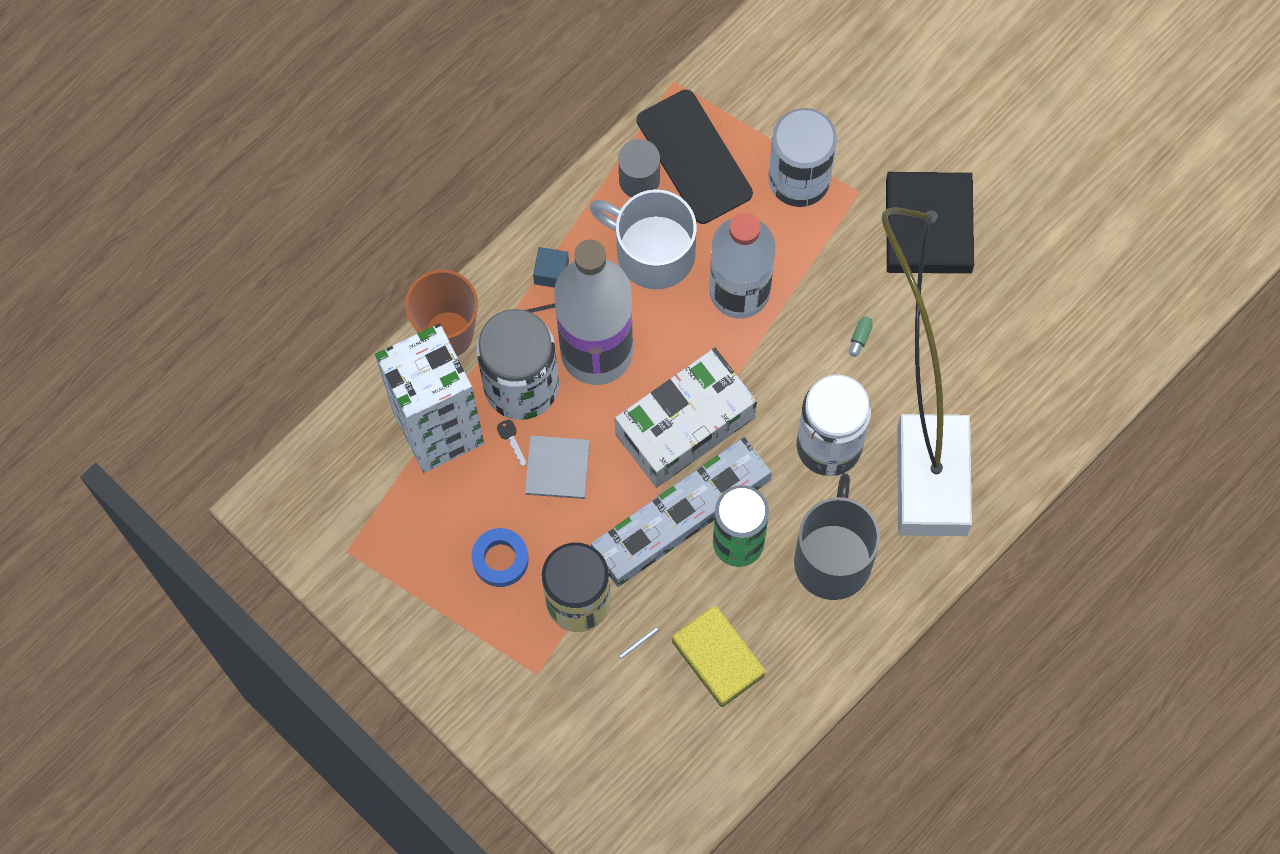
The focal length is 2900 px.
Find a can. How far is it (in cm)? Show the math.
Position in the image: (802, 157)
Edges: (771, 154), (833, 160)
Span in pixels = √((833 - 771)² + (160 - 154)²) = 62 px
Real span ≈ 6.3 cm
Distance from the camera = focal length · real span / span in pixels = 2900 · 6.3 / 62 = 294.7 cm
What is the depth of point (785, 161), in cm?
296.2
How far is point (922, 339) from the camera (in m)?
3.033
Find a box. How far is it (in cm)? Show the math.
Position in the image: (678, 511)
Edges: (607, 563), (759, 457)
Span in pixels = √((759 - 607)² + (563 - 457)²) = 185 px
Real span ≈ 19.0 cm
Distance from the camera = focal length · real span / span in pixels = 2900 · 19.0 / 185 = 297.8 cm
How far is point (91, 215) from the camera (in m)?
3.895
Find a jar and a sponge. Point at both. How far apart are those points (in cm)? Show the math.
Jar: pixel (833, 425), depth ≈ 285.1 cm
Sponge: pixel (718, 656), depth ≈ 291.5 cm
Offset in the image plane ≈ 25.7 cm
Depth offset = 291.5 - 285.1 = 6.4 cm
Total distance = √(offset in the image plane² + depth offset²) = √(25.7² + 6.4²) = 26.5 cm
